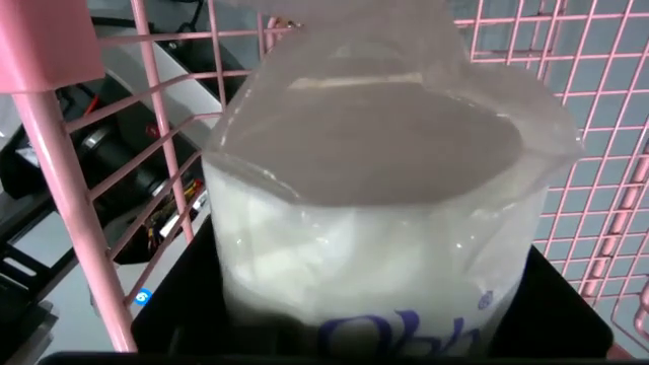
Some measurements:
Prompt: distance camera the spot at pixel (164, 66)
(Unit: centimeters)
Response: roughly 53.9 centimeters

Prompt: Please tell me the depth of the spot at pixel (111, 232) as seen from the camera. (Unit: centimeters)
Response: roughly 64.3 centimeters

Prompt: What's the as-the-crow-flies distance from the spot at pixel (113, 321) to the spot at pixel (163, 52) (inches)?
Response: roughly 20.3 inches

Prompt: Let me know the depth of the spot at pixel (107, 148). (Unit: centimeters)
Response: roughly 61.2 centimeters

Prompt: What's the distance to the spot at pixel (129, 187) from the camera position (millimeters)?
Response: roughly 649 millimeters

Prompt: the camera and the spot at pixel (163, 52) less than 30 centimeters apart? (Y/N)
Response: N

